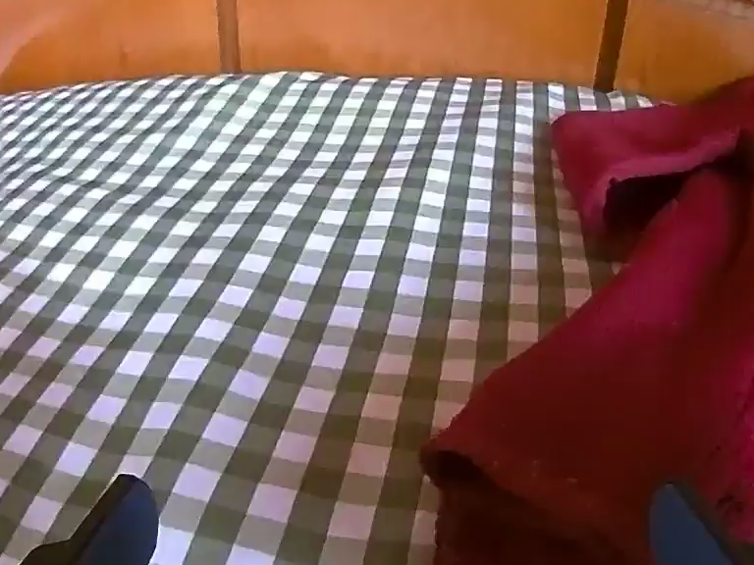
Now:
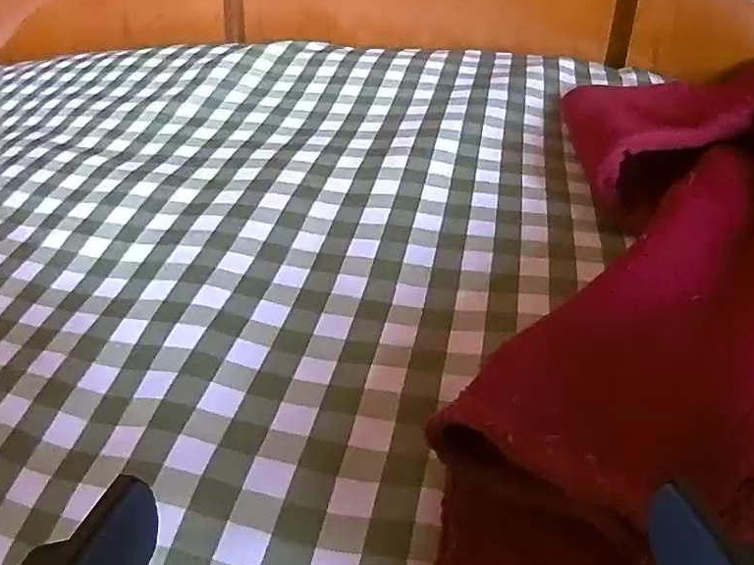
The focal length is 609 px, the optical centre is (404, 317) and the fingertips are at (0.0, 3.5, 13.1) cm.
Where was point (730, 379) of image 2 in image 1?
[706, 407]
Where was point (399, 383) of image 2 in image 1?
[394, 410]
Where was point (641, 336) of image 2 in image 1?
[620, 369]
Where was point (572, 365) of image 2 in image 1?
[558, 391]
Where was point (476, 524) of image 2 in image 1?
[469, 543]
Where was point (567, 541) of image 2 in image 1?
[553, 561]
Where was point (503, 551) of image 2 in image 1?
out of view
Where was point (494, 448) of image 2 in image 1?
[483, 473]
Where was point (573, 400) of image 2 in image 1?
[555, 431]
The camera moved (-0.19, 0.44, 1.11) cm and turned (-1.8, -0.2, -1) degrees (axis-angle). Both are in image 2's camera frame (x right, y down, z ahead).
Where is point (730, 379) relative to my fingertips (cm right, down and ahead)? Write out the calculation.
Match in image 1: (706, 407)
Lens distortion: too large to triangulate
Depth by eye: about 15.9 cm
Right of the camera: about 9.5 cm
Down from the camera: about 1.8 cm
Offset = (right, down, depth) - fingertips = (9.5, 1.8, 15.9) - (0.0, 3.5, 13.1) = (9.5, -1.7, 2.8) cm
Would closing now pinch that exact spot? no
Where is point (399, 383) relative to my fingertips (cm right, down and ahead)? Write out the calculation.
Match in image 1: (394, 410)
Lens distortion: small
Corrected for the turn = (394, 410) rotated by (1.8, 0.2, 1) degrees = (395, 390)
Disparity in y = 390 - 383 = 7 px, too small to triangulate
Depth by eye: about 22.9 cm
Right of the camera = (x - centre x) * depth / focal length = (399 - 404) * 22.9 / 609 = -0.2 cm
Down from the camera = (y - centre y) * depth / focal length = (383 - 317) * 22.9 / 609 = 2.5 cm
Offset = (right, down, depth) - fingertips = (-0.2, 2.5, 22.9) - (0.0, 3.5, 13.1) = (-0.2, -1.0, 9.8) cm
Would closing now pinch that exact spot? no
